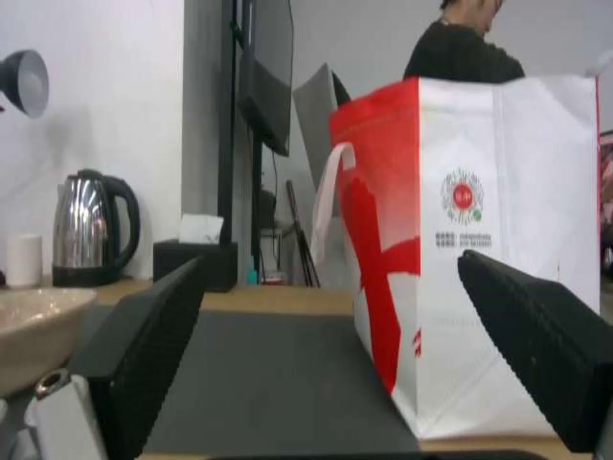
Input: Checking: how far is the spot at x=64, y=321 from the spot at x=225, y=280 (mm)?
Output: 471 millimeters.
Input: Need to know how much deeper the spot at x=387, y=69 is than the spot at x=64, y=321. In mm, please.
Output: 2556 millimeters.
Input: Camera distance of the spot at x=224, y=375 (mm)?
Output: 412 millimeters.
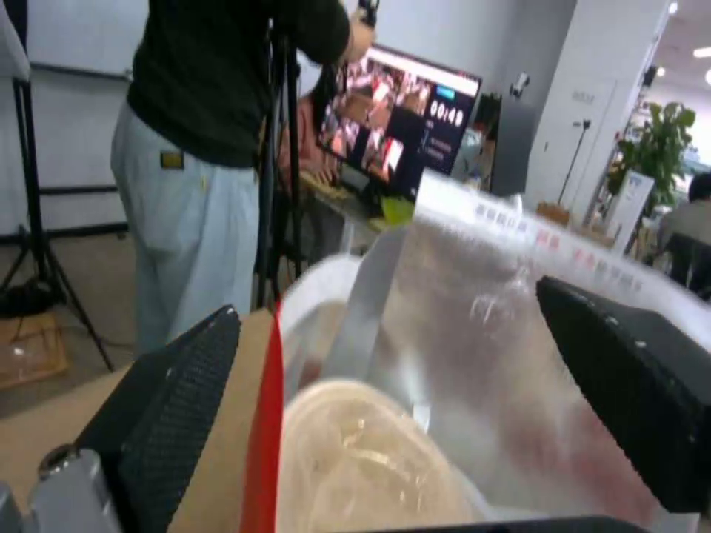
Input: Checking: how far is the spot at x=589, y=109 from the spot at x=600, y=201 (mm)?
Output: 850 millimeters.
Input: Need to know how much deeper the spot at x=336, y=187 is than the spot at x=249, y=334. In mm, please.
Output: 841 millimeters.
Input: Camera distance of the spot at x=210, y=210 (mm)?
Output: 796 millimeters.
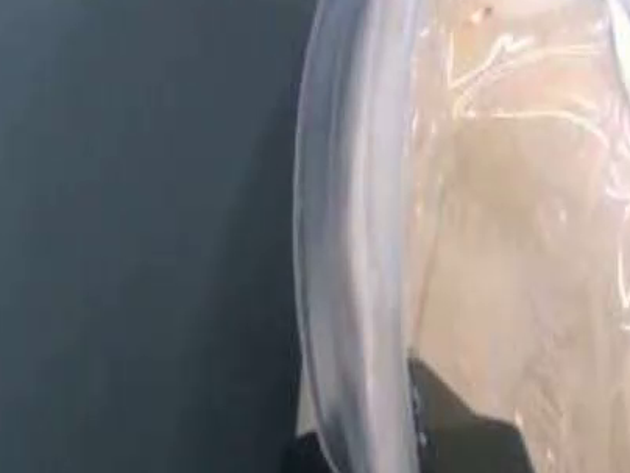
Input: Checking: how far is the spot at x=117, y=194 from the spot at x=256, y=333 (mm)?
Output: 37 millimeters.
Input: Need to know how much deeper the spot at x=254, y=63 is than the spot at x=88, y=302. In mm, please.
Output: 46 millimeters.
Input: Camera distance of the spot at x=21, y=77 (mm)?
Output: 134 millimeters.
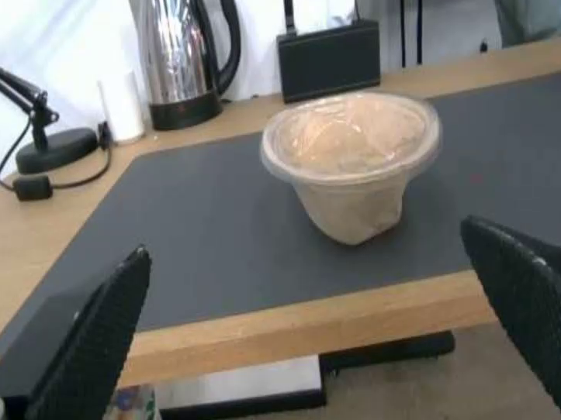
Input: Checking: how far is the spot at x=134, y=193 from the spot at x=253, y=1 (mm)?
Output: 480 millimeters.
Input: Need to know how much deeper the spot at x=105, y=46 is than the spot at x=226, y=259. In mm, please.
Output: 516 millimeters.
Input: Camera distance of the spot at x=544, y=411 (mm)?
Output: 1092 millimeters.
